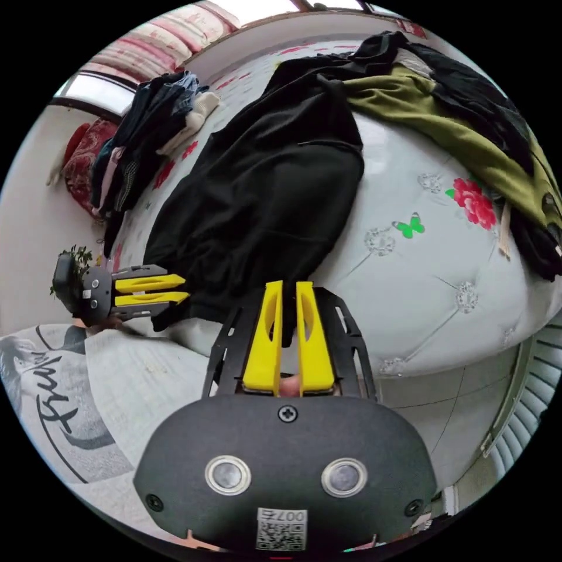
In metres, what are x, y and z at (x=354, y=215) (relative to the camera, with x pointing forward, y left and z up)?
(0.160, -0.080, 0.078)

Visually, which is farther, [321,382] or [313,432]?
[321,382]

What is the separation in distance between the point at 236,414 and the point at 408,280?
17.5 centimetres

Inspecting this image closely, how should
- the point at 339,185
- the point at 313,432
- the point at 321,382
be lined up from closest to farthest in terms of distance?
the point at 313,432
the point at 321,382
the point at 339,185

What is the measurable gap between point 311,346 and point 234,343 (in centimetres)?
3.7

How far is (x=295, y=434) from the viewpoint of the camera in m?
0.04

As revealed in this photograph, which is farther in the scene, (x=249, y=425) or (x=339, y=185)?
(x=339, y=185)

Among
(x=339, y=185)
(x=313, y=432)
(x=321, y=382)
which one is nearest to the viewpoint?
(x=313, y=432)

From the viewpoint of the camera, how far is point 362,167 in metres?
0.15

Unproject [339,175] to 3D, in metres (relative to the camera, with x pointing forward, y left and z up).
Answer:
(0.146, -0.063, 0.119)

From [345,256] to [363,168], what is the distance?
0.12m

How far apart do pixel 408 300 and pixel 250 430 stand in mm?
167

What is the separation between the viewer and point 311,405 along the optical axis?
0.05 m

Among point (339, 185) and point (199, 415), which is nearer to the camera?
point (199, 415)

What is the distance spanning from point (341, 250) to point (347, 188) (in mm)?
68

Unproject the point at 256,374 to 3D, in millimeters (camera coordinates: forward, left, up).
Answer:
(63, 11, -37)

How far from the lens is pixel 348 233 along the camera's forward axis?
6.39 inches

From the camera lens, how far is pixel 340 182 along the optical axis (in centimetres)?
14.7

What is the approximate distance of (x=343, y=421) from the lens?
0.132 feet

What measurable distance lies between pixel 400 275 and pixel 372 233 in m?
0.05

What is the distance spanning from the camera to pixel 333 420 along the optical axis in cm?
4.1

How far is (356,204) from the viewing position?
0.521 feet

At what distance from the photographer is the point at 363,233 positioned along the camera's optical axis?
0.510ft
